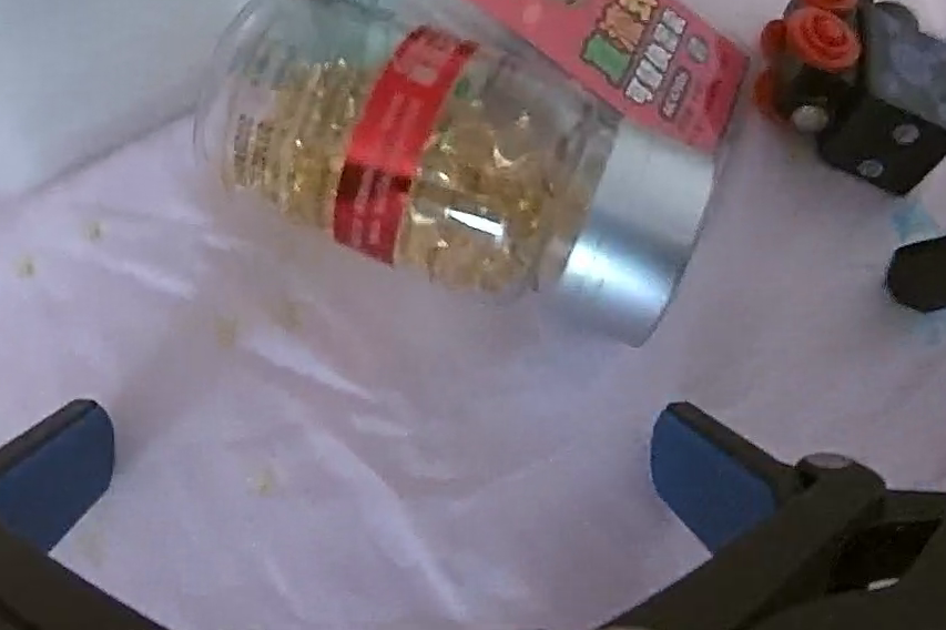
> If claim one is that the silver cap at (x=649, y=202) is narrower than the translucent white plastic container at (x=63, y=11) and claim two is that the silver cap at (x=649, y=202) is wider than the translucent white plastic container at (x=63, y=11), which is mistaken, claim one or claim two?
claim two
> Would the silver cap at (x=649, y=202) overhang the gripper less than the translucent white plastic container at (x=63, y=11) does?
yes
